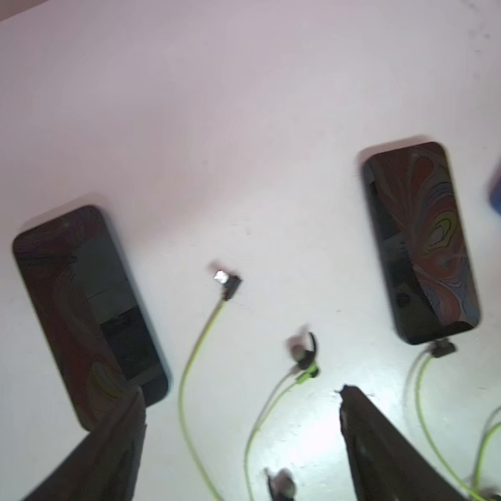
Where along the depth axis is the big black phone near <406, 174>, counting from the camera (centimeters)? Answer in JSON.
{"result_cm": 23.0}
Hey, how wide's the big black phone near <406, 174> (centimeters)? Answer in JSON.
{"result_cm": 7.3}
